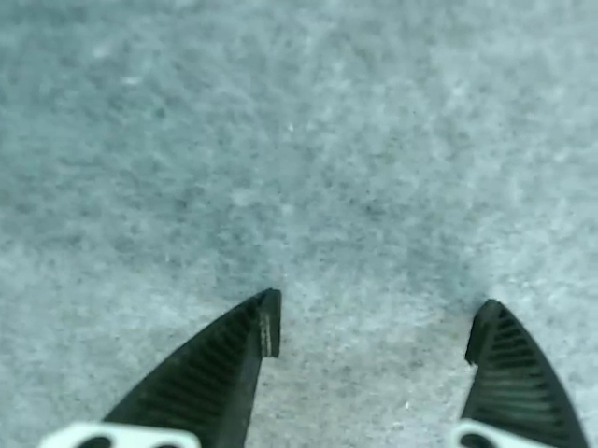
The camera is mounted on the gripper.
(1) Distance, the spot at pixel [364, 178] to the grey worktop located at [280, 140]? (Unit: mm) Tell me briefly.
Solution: Roughly 23 mm.
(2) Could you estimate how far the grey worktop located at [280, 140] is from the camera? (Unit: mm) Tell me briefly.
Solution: I'd estimate 100 mm.
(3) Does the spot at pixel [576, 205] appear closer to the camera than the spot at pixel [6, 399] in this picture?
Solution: Yes.
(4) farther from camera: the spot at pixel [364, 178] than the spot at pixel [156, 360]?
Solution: No.
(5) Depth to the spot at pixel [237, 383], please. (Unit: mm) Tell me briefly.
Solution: The depth is 88 mm.
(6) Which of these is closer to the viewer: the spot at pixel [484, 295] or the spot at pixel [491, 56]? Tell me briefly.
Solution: The spot at pixel [491, 56] is the nearer one.
